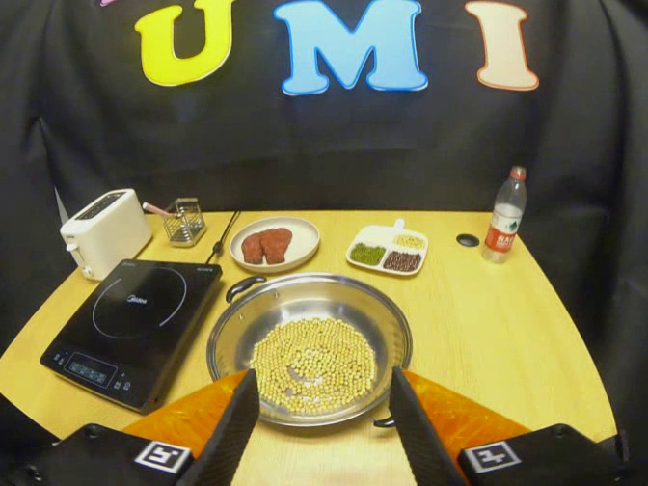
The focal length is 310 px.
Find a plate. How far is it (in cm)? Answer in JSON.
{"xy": [305, 242], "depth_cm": 69.8}
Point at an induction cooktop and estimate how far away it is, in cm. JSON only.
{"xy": [116, 351], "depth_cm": 37.6}
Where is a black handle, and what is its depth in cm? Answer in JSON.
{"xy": [244, 283], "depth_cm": 48.0}
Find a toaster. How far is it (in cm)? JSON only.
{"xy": [107, 232], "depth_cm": 58.7}
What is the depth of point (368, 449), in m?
0.299
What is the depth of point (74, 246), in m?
0.525
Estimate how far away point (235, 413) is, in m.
0.102
